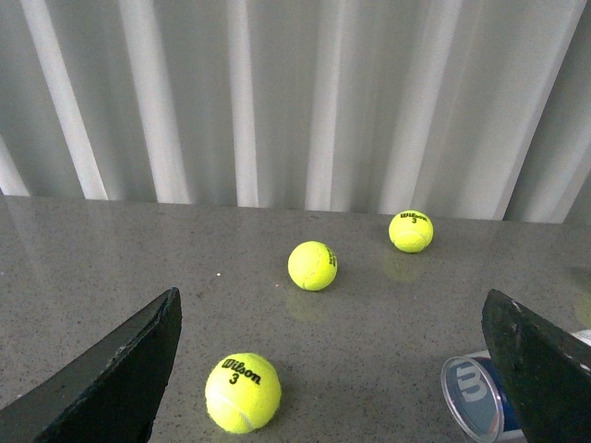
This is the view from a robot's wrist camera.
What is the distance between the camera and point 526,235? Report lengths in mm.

approx. 682mm

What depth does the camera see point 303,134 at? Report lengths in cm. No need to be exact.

approx. 65cm

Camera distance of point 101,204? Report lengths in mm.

approx. 689mm

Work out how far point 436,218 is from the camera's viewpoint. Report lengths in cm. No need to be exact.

approx. 72cm

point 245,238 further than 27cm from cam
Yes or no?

yes

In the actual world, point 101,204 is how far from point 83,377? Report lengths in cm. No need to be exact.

approx. 71cm

